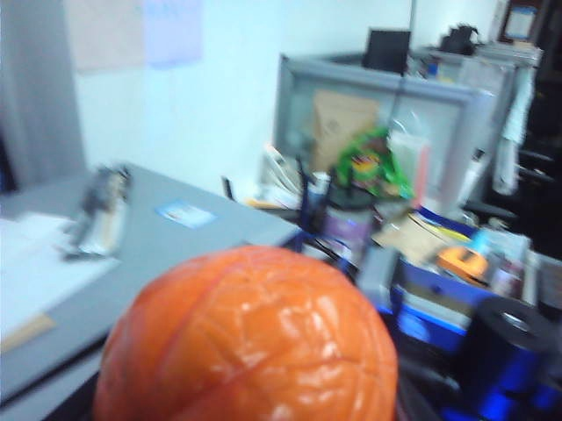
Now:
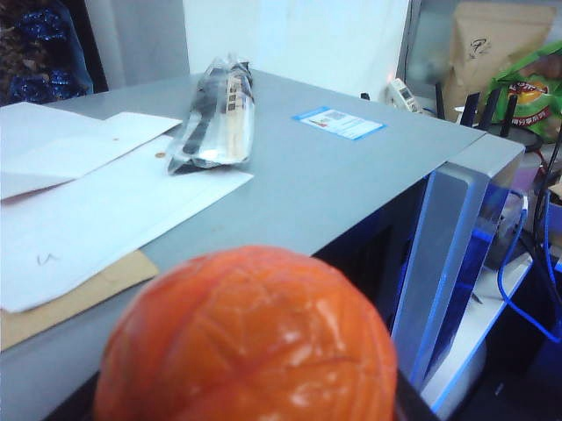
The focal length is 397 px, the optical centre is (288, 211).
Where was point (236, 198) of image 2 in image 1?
[104, 276]
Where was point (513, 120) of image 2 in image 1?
[357, 184]
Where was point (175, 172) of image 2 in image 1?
[65, 260]
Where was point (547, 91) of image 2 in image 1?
[377, 161]
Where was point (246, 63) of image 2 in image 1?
[124, 167]
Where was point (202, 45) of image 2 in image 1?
[96, 139]
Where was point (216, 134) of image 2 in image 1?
[95, 230]
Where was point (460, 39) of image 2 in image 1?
[318, 119]
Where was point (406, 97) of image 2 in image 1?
[280, 163]
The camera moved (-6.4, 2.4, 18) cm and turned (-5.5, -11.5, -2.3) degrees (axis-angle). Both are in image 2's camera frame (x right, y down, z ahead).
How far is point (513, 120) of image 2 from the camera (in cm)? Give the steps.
Same point in image 1: (357, 184)
Lens distortion: small
With the camera's turn undone = (357, 184) rotated by (5.5, 11.5, 2.3) degrees = (447, 147)
Shift in x = 447 - 513 = -66 px
Pixels from centre = 447 - 288 = 159 px
Depth = (focal length * move right - pixels from centre * move ahead) / shift = (397 * (-6.4) - 159 * 18) / (-66) = (-2540.8 - 2862) / (-66) = -5402.8 / (-66) = 81.9 cm
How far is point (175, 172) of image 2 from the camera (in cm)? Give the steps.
Same point in image 1: (65, 260)
Lens distortion: small
With the camera's turn undone = (65, 260) rotated by (5.5, 11.5, 2.3) degrees = (160, 212)
Shift in y = 212 - 172 = 40 px
Pixels from centre = 212 - 211 = 1 px
Depth = (focal length * move down - pixels from centre * move ahead) / shift = (397 * 2.4 - 1 * 18) / 40 = (952.8 - 18) / 40 = 934.8 / 40 = 23.4 cm
